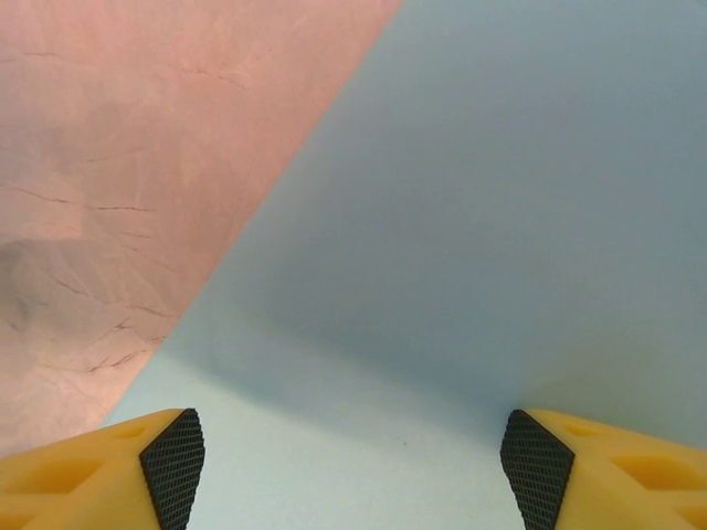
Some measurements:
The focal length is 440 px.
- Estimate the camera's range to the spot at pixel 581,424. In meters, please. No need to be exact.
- Roughly 0.08 meters from the viewpoint.
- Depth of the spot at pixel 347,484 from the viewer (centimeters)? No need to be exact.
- About 11 centimeters from the camera.
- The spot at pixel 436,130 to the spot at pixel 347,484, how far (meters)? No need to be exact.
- roughly 0.09 meters
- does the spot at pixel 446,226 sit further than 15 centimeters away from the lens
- nope
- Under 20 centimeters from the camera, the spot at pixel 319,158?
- yep
